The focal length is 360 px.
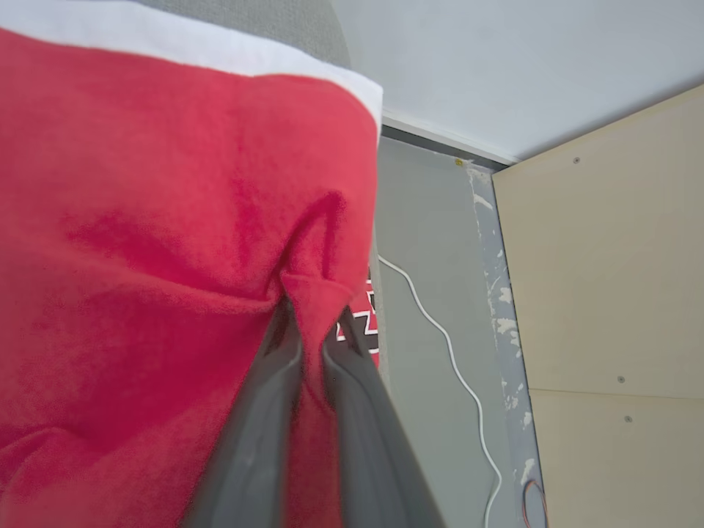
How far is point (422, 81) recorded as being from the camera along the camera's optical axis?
2.123ft

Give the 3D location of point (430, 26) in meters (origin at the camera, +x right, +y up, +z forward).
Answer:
(0.110, 0.336, 0.542)

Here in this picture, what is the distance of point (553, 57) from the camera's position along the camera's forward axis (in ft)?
1.999

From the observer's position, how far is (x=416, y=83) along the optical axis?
2.144 ft

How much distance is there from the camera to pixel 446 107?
73.5 centimetres

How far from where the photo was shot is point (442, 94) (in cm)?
68.4

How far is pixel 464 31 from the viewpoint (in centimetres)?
55.5

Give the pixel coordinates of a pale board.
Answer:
(647,257)

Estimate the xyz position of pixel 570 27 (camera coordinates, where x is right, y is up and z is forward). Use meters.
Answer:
(0.314, 0.340, 0.556)

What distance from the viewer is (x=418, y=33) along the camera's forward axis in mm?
551

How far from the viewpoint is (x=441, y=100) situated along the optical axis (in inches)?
27.57
